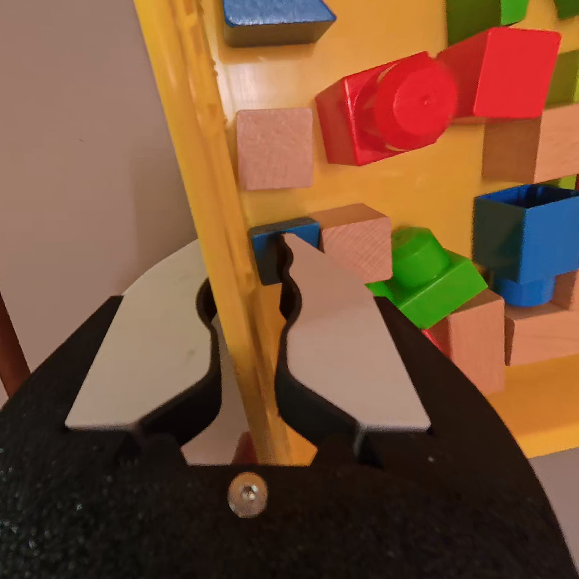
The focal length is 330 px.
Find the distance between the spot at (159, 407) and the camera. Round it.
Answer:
6 cm
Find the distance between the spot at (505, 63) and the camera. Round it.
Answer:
13 cm
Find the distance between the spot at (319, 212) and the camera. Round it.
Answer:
17 cm
